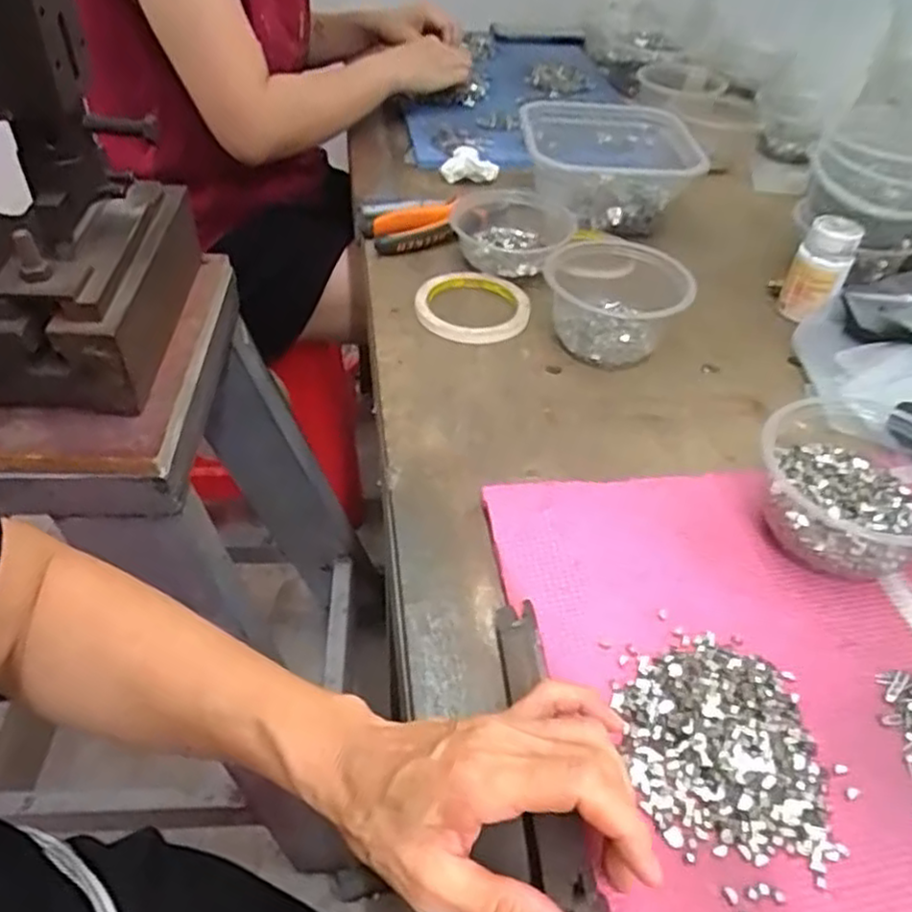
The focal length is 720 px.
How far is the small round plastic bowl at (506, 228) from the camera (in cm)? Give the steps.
Edge pixels: (451, 229), (577, 229)
Physical span ~ 12.2 cm
Span in the image = 577 - 451 = 126 px
Depth = focal length * physical span / span in the image = 720 * 12.2 / 126 = 69.7 cm
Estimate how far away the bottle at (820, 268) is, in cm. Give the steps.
Edge pixels: (843, 217), (795, 323)
Physical span ~ 10.1 cm
Span in the image = sqrt((843 - 795)**2 + (323 - 217)**2) = 116 px
Depth = focal length * physical span / span in the image = 720 * 10.1 / 116 = 62.7 cm
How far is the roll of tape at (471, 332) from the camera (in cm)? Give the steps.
Edge pixels: (414, 309), (531, 309)
Physical span ~ 10.1 cm
Span in the image = 531 - 414 = 117 px
Depth = focal length * physical span / span in the image = 720 * 10.1 / 117 = 62.2 cm
